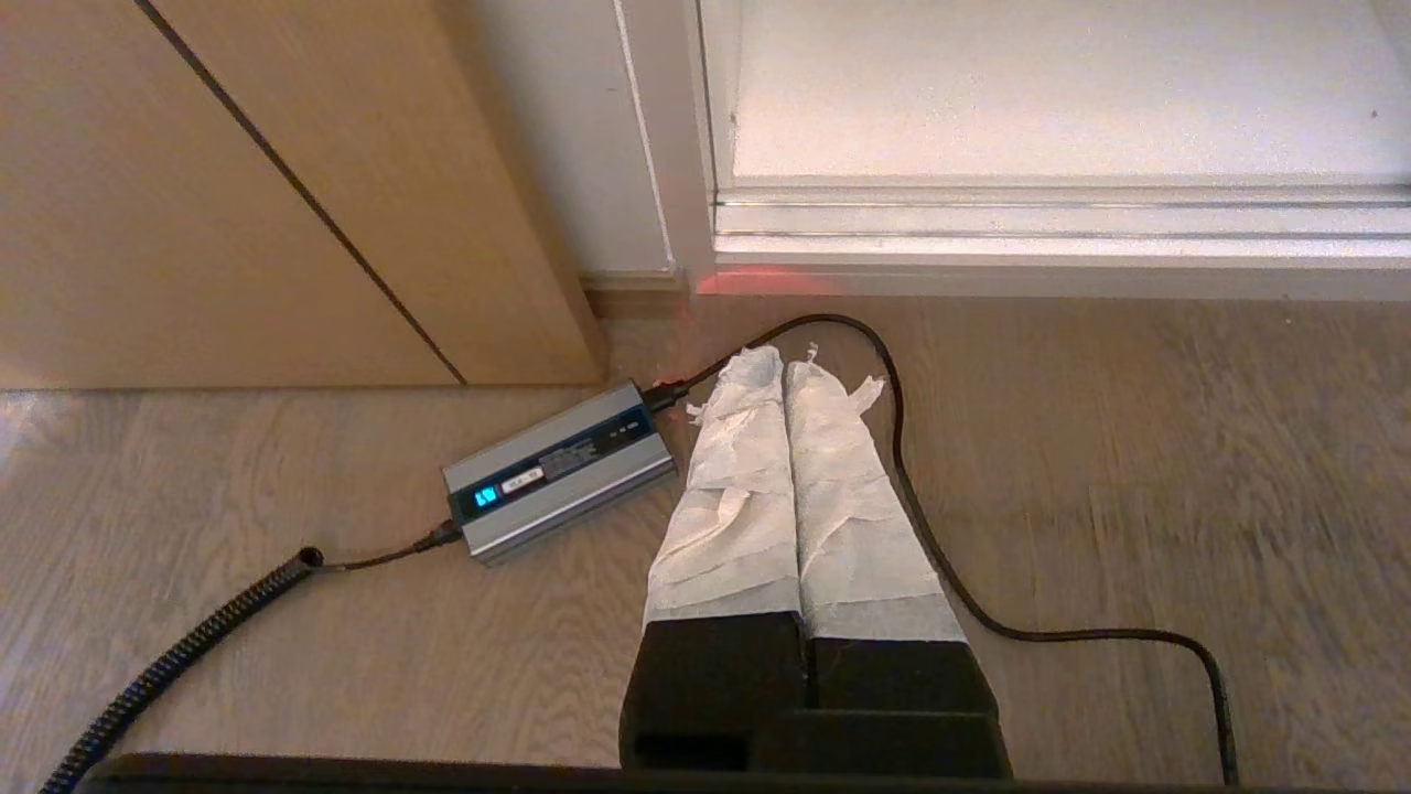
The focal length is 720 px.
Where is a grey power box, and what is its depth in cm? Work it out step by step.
Position in the image: (590, 453)
Endpoints: (458, 521), (653, 423)
Apparent span = √((653 − 458)² + (521 − 423)²) = 218 px
Real span ≈ 20.8 cm
Distance = focal length × real span ÷ apparent span = 720 × 20.8 ÷ 218 = 68.7 cm
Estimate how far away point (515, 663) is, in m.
0.679
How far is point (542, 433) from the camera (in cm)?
71.9
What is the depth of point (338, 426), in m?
0.800
